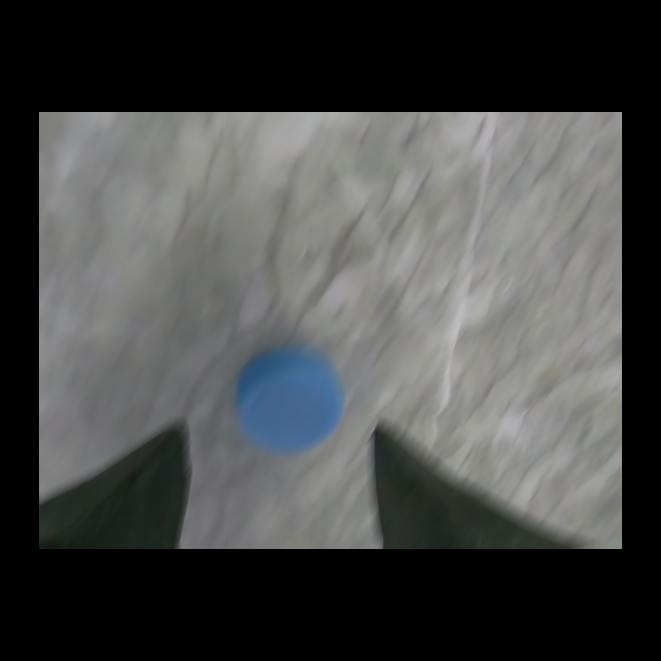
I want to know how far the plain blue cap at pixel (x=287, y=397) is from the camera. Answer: 169 mm
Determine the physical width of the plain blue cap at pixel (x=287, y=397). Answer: 32 mm
